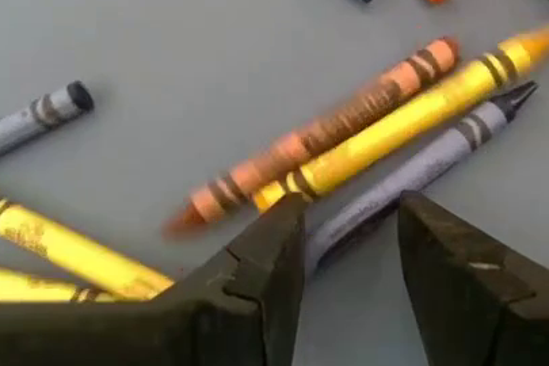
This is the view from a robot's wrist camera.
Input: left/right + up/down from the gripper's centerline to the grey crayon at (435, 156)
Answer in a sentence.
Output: To point right at the grey crayon at (435, 156), I need to shift 2.1 cm right and 1.2 cm up.
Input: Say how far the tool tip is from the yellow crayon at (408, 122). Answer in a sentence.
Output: The distance separating the yellow crayon at (408, 122) from the fingertips is 2.7 cm.
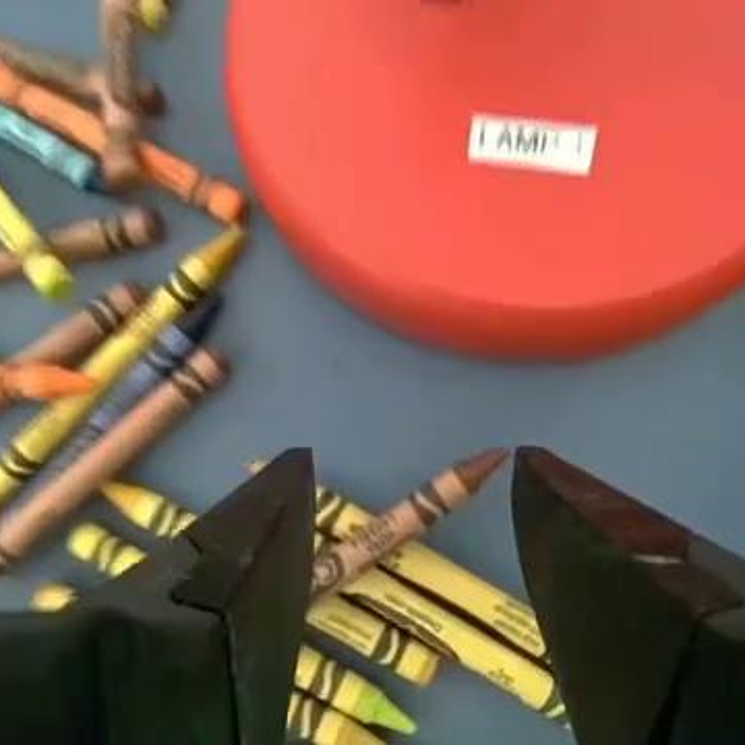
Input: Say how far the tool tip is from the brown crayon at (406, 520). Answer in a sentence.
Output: The distance separating the brown crayon at (406, 520) from the fingertips is 4.7 cm.
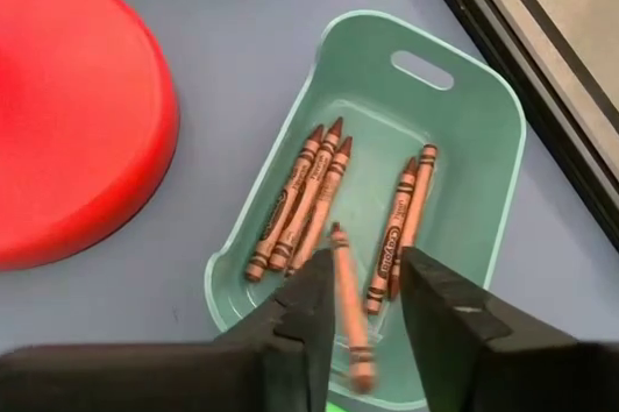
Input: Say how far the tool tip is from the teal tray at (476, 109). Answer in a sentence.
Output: The distance separating the teal tray at (476, 109) from the fingertips is 12.7 cm.
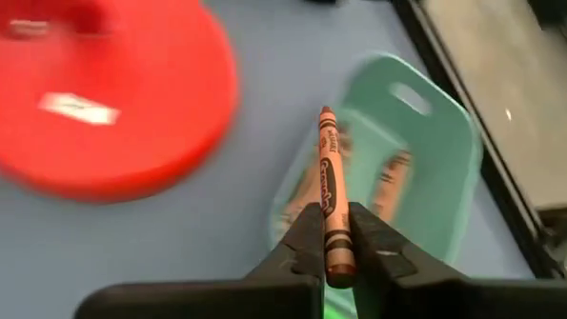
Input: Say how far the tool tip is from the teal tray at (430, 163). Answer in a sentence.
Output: The distance separating the teal tray from the fingertips is 16.3 cm.
